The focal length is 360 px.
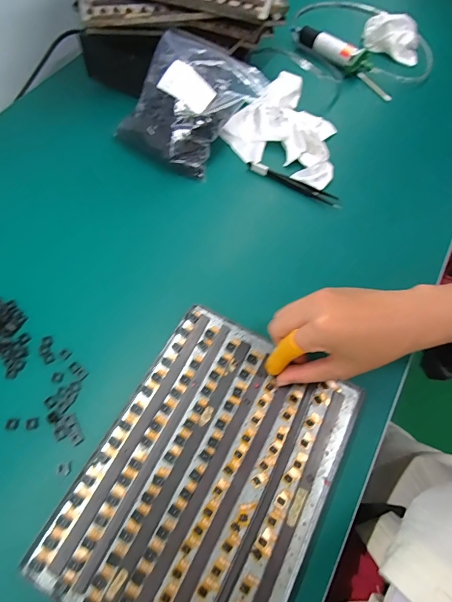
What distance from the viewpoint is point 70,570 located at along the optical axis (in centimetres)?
26.3

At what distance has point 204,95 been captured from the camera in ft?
1.389

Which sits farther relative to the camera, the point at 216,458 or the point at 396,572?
the point at 216,458

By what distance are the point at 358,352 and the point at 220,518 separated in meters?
0.169

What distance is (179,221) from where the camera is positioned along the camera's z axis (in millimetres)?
505

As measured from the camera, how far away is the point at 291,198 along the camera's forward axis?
0.445 meters

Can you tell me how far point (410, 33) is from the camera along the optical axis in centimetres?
55.2

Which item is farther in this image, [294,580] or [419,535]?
[294,580]

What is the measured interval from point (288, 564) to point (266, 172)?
1.303 ft

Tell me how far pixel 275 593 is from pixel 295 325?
197mm

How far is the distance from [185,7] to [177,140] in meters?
0.164

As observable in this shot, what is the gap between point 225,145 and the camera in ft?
1.553

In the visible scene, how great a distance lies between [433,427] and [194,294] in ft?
1.333

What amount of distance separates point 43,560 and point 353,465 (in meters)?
0.261

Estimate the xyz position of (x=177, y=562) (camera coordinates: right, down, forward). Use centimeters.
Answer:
(-3.7, 19.6, 26.8)

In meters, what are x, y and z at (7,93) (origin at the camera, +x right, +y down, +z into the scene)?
(-0.328, -0.312, 0.538)

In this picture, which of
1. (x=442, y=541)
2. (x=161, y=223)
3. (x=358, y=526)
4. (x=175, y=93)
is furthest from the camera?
(x=161, y=223)

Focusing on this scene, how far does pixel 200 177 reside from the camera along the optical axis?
44.0 centimetres

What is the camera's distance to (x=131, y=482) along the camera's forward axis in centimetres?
29.2

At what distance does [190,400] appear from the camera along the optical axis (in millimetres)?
320

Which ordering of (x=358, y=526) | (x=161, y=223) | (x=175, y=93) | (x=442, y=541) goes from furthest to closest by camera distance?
(x=161, y=223) > (x=175, y=93) > (x=358, y=526) > (x=442, y=541)

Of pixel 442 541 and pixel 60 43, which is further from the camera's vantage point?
pixel 60 43

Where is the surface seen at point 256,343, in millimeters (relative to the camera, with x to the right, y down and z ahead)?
(30, 41, 347)
